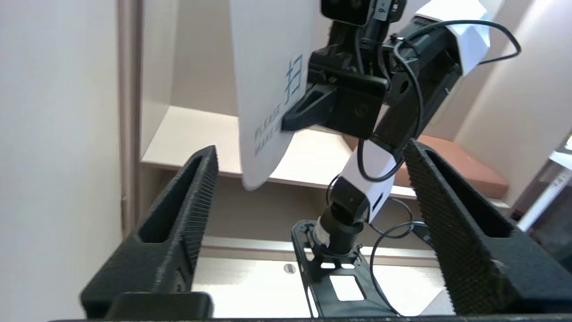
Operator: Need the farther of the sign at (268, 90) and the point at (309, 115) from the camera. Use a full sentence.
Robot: Looking at the sign at (268, 90) and the point at (309, 115), the one further back is the point at (309, 115).
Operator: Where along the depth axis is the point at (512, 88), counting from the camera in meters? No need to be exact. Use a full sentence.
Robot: The range from the camera to the point at (512, 88) is 1.2 m.
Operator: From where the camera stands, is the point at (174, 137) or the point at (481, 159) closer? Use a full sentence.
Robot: Weighing the point at (174, 137) against the point at (481, 159) for camera distance, the nearer is the point at (174, 137).
